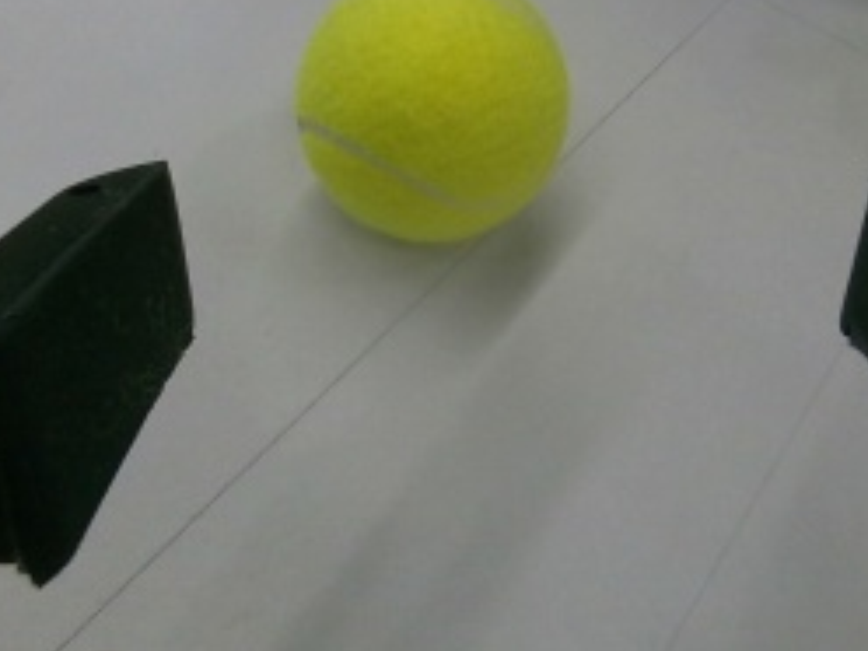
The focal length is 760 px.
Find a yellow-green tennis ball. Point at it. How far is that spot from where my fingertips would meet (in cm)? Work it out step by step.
Where the fingertips would meet: pixel (502, 233), depth ≈ 10.8 cm
Yellow-green tennis ball: pixel (428, 96), depth ≈ 15.7 cm
Forward = object depth - fingertip depth = 15.7 - 10.8 = 4.9 cm
Right of the fingertips ≈ -1.3 cm
Down from the fingertips ≈ -3.1 cm
Total distance = sqrt(forward^2 + right^2 + down^2) = sqrt(4.9^2 + (-1.3)^2 + (-3.1)^2) = 5.9 cm
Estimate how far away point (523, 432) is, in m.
0.178
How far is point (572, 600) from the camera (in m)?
0.158
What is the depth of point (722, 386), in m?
0.189
